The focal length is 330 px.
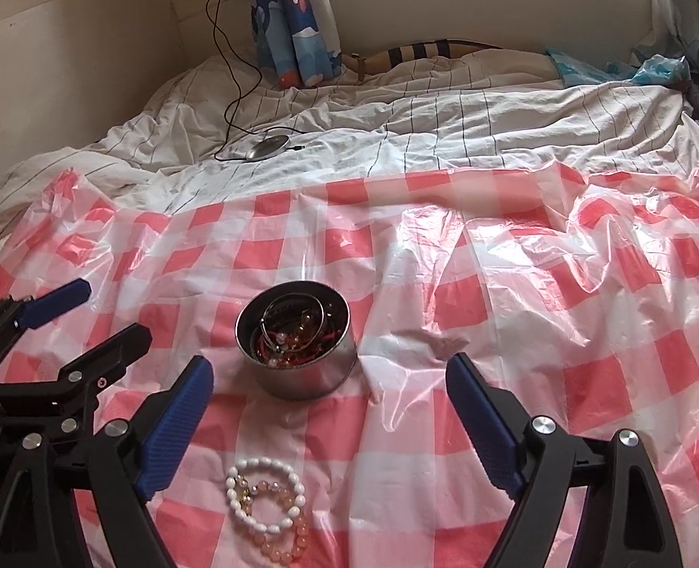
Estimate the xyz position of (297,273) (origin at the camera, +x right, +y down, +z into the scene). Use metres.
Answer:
(-0.059, -0.012, 0.369)

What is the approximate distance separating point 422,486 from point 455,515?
0.031 metres

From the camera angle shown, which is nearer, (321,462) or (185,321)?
(321,462)

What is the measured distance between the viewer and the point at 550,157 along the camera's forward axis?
44.1cm

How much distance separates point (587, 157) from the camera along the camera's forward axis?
0.418 m

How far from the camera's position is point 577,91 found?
19.74 inches

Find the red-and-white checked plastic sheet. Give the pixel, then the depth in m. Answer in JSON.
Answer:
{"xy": [570, 316], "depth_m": 0.236}

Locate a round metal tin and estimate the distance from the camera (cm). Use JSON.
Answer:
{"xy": [307, 380], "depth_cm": 24.5}

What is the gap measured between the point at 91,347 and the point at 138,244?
17.8 centimetres

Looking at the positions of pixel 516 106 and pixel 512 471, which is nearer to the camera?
pixel 512 471

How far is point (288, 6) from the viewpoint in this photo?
62.9 centimetres

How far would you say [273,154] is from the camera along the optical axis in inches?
24.13

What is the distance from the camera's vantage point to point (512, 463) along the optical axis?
68mm

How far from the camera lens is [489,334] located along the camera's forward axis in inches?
10.08

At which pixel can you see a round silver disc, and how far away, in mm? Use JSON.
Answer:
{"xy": [269, 147], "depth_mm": 646}

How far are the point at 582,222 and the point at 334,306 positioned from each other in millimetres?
309

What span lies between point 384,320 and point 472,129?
463 millimetres

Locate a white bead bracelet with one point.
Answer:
[269,496]

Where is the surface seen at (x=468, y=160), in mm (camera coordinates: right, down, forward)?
(184, -188, 460)

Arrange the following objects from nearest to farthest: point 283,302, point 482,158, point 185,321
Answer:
point 283,302
point 185,321
point 482,158

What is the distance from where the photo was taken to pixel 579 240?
0.974ft

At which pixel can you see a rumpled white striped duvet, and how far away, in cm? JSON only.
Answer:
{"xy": [436, 127], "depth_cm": 59.8}

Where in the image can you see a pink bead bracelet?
(283,539)
